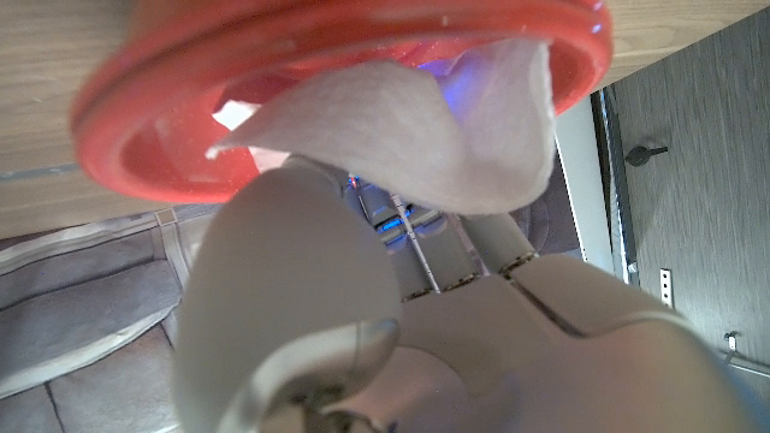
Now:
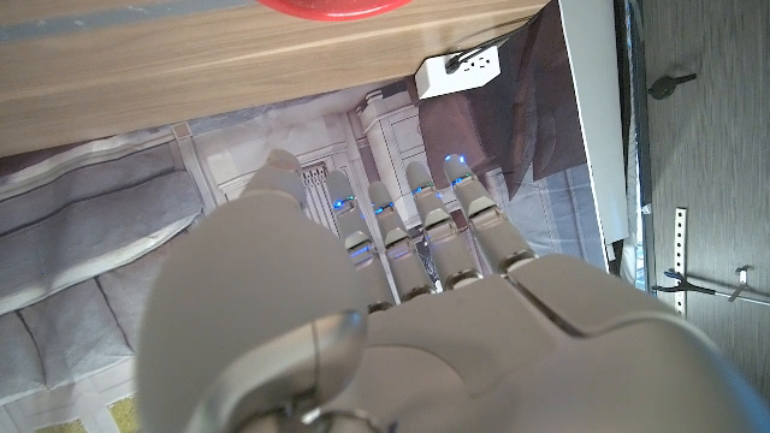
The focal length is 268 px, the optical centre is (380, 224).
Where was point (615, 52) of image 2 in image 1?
[592, 121]
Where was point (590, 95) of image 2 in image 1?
[572, 158]
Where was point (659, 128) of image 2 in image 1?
[638, 192]
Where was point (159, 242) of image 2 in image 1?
[127, 339]
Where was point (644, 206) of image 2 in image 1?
[629, 264]
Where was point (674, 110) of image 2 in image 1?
[650, 177]
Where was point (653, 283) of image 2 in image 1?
hidden
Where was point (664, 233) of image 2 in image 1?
[651, 293]
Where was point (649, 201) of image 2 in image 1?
[634, 260]
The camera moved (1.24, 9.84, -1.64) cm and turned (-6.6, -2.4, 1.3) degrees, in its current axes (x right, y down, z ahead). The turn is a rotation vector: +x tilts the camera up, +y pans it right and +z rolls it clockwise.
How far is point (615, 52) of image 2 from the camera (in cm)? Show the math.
Same point in image 1: (592, 121)
Lens distortion: small, but non-square pixels can throw off triangulation
Estimated depth ≈ 136.6 cm
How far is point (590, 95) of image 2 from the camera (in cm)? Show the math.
Same point in image 1: (572, 158)
Lens distortion: small, but non-square pixels can throw off triangulation
Estimated depth ≈ 139.4 cm
